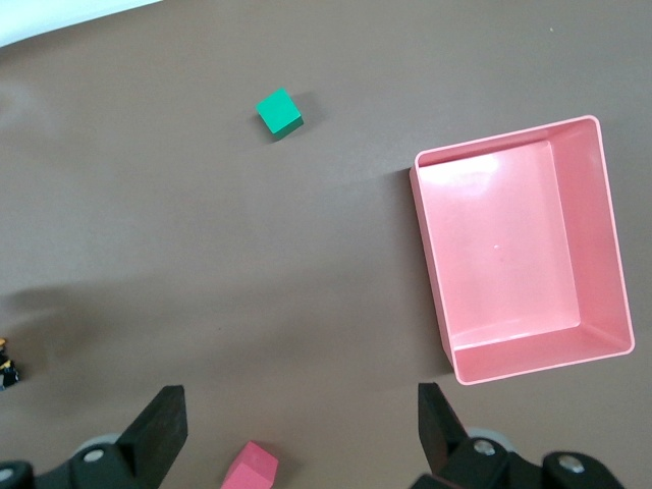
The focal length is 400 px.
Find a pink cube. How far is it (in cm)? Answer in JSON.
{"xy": [253, 470], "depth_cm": 58.7}
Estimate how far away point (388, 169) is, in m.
0.607
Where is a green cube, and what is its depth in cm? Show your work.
Pixel: (278, 112)
Edges: (268, 96), (291, 131)
Size in the image = √((291 - 268)² + (131 - 96)²) = 42 px
Physical size ≈ 5.8 cm
Distance from the camera = focal length × physical size / size in the image = 400 × 5.8 / 42 = 55.2 cm
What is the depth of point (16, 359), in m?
0.649
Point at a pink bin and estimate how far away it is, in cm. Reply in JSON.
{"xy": [432, 266], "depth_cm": 56.9}
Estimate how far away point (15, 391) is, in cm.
65.4
